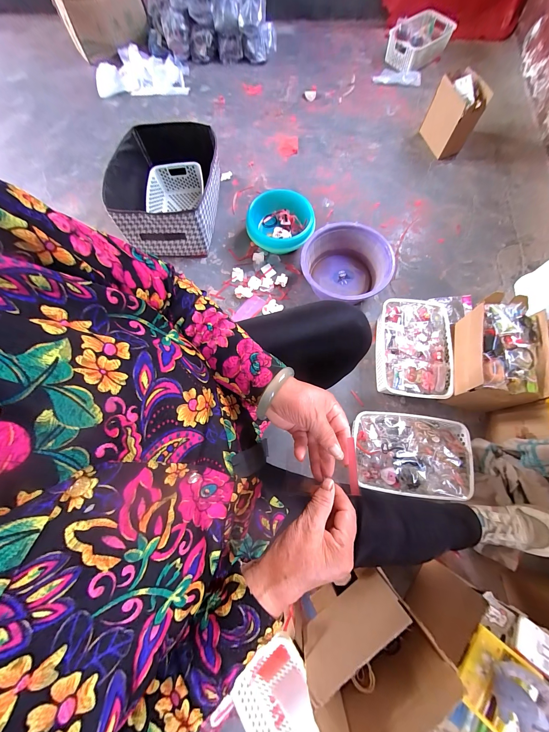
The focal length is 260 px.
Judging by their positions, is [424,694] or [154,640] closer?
[154,640]

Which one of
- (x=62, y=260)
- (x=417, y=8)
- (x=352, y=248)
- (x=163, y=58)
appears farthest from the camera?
(x=163, y=58)

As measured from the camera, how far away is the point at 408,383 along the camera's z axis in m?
0.722

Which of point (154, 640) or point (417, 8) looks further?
point (417, 8)

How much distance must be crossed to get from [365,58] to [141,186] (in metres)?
1.275

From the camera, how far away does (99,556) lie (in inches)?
6.13

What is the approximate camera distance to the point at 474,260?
36.31 inches

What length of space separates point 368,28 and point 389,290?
4.984 ft

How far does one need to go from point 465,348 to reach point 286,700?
0.852 m

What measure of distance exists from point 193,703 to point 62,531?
213mm

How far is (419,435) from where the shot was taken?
0.673 meters

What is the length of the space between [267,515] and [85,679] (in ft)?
0.871

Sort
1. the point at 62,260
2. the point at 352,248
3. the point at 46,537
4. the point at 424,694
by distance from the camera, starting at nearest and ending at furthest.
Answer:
1. the point at 46,537
2. the point at 62,260
3. the point at 424,694
4. the point at 352,248

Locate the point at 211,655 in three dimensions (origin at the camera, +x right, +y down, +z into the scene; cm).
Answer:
(-5.5, 25.1, 22.4)

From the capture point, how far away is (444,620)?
50.5 centimetres

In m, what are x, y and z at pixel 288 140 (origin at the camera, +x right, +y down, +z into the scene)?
(0.059, -0.975, 1.114)

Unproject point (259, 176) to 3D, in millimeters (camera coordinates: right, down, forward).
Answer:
(-65, -830, 1130)

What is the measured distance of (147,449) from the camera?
0.195m

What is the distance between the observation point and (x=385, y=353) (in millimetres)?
761

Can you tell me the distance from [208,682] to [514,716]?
0.531 m

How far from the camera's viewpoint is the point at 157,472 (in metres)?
0.193

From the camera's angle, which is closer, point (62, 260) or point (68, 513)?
point (68, 513)

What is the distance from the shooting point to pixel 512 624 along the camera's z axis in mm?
470
